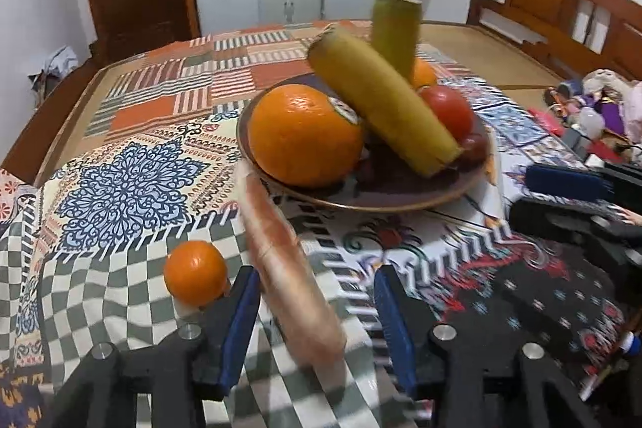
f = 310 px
Question: Would you mind estimating how wide the mandarin at 305,135 is?
Answer: 0.063 m

Question: distance from the brown plate at 394,187 to the mandarin at 305,135?
Answer: 0.068 m

